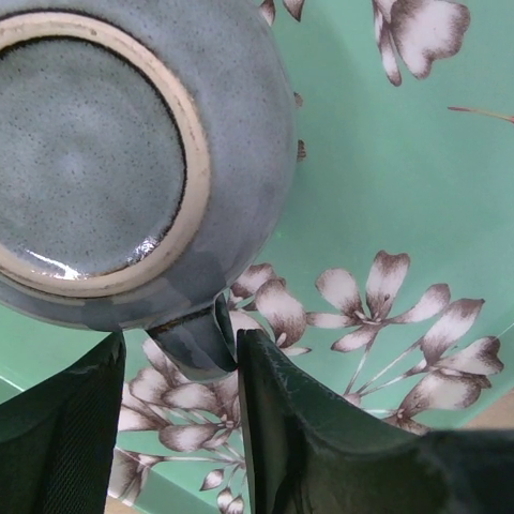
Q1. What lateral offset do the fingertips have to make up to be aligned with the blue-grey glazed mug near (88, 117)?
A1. Left: 14 millimetres

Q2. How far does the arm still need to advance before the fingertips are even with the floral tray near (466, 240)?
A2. Roughly 53 millimetres

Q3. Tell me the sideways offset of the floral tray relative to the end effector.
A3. Right: 112 millimetres

